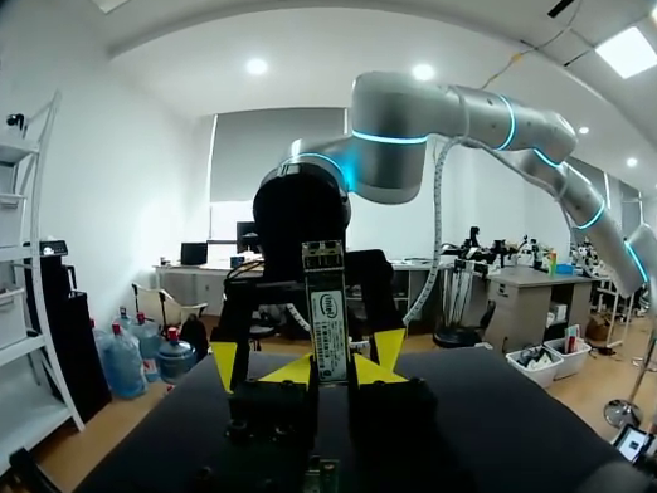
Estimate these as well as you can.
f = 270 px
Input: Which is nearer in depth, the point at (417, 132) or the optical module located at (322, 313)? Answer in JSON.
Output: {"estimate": "optical module located at (322, 313)"}
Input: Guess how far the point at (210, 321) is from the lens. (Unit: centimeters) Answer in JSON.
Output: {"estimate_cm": 278.7}
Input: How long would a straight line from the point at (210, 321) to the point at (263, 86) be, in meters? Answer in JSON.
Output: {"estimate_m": 2.650}
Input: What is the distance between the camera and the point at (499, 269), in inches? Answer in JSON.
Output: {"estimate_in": 71.2}
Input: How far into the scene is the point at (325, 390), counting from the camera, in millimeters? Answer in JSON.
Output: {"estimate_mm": 425}
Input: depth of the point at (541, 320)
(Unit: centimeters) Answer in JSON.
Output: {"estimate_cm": 146.8}
